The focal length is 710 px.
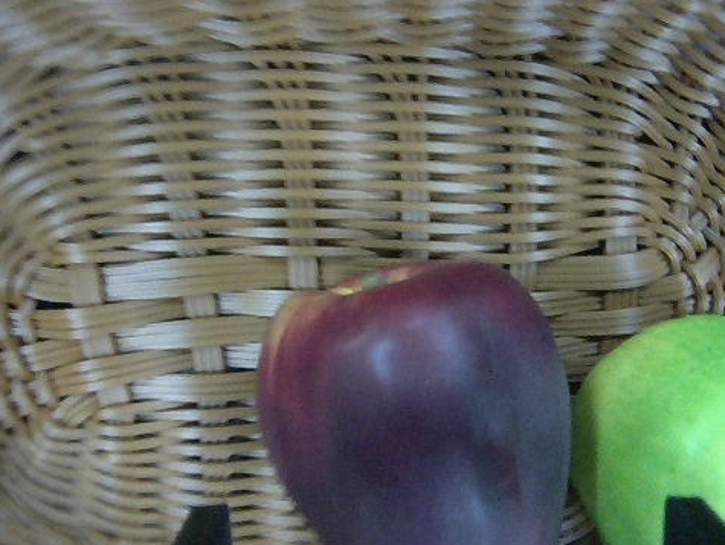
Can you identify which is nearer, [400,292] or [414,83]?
[400,292]

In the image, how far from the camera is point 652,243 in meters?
0.225

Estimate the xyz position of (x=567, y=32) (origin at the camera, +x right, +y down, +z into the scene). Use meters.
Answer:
(0.060, -0.070, 0.204)

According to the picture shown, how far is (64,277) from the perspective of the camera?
21.0 centimetres

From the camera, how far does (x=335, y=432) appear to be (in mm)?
152

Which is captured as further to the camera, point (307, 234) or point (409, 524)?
point (307, 234)

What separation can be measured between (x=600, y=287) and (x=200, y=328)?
0.412ft

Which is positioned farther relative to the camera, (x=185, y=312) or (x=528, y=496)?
(x=185, y=312)

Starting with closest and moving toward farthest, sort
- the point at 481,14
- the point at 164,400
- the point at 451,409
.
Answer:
1. the point at 451,409
2. the point at 481,14
3. the point at 164,400

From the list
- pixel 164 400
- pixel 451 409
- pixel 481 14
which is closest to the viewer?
pixel 451 409

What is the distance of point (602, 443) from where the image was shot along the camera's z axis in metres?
0.192

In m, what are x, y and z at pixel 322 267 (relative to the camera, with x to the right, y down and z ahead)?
(-0.012, -0.001, 0.215)

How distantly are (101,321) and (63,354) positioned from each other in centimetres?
1.6

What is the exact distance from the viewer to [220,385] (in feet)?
0.713

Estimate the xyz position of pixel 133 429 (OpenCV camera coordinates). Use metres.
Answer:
(-0.069, 0.048, 0.219)

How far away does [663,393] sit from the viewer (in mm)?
182

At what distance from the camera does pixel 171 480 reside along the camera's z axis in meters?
0.223

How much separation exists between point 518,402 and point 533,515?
28 millimetres

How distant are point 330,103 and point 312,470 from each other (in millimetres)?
107

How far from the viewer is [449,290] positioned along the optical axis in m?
0.166

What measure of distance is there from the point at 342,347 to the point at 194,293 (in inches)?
2.88

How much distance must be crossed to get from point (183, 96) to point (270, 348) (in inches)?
3.17

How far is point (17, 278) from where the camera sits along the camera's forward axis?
0.209 metres
